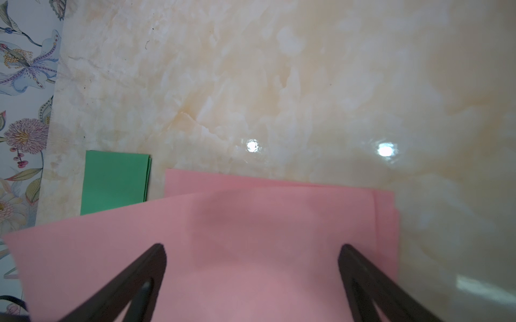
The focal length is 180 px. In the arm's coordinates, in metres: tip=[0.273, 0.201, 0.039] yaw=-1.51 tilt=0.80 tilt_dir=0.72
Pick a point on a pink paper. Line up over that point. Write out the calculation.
Pink paper: at (253, 244)
Going straight down, the gripper lands at: (275, 242)
Error right in the picture ≈ -0.017 m
Error up in the picture ≈ -0.004 m
Picture right, in the arm's axes = (cos(yaw), sin(yaw)) = (cos(-1.51), sin(-1.51)) = (0.061, -0.998)
Picture up, in the arm's axes = (-sin(yaw), cos(yaw)) = (0.998, 0.061)
Move = error right × picture right + error up × picture up = -0.017 × (0.061, -0.998) + (-0.004) × (0.998, 0.061) = (-0.005, 0.017) m
Goal = tip + move = (0.273, 0.201) + (-0.005, 0.017) = (0.268, 0.218) m
Distance to move = √((-0.005)² + 0.017²) = 0.018 m
Lined up to begin with (within 0.02 m)? 0.018 < 0.02, so yes
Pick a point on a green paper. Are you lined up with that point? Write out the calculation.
Green paper: at (115, 172)
Going straight down, the gripper lands at: (275, 242)
Error right in the picture ≈ -0.235 m
Error up in the picture ≈ 0.046 m
Picture right, in the arm's axes = (cos(yaw), sin(yaw)) = (cos(-1.51), sin(-1.51)) = (0.061, -0.998)
Picture up, in the arm's axes = (-sin(yaw), cos(yaw)) = (0.998, 0.061)
Move = error right × picture right + error up × picture up = -0.235 × (0.061, -0.998) + 0.046 × (0.998, 0.061) = (0.032, 0.237) m
Goal = tip + move = (0.273, 0.201) + (0.032, 0.237) = (0.305, 0.438) m
Distance to move = √(0.032² + 0.237²) = 0.239 m
Lined up (within 0.02 m)? 0.239 ≥ 0.02, so no
